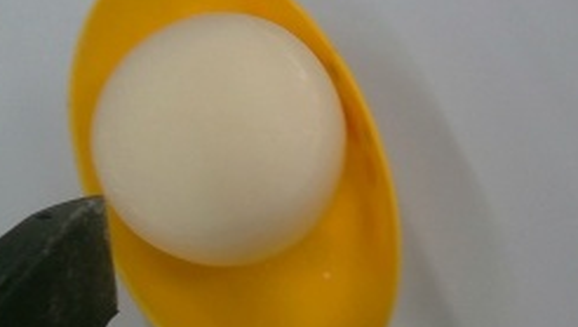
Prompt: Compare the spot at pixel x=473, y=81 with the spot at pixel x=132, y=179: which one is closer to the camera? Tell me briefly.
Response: The spot at pixel x=132, y=179, by the look of it.

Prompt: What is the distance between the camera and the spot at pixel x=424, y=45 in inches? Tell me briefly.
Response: Roughly 7.5 in from the viewpoint.

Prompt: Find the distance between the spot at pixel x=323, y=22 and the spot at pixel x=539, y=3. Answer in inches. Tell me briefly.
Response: ~3.2 in

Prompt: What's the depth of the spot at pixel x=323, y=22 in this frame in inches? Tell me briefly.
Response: About 7.8 in from the camera.

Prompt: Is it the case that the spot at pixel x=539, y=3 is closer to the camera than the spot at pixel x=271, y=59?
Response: no

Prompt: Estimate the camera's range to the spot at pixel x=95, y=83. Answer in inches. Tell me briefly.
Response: The spot at pixel x=95, y=83 sits about 5.9 in away.

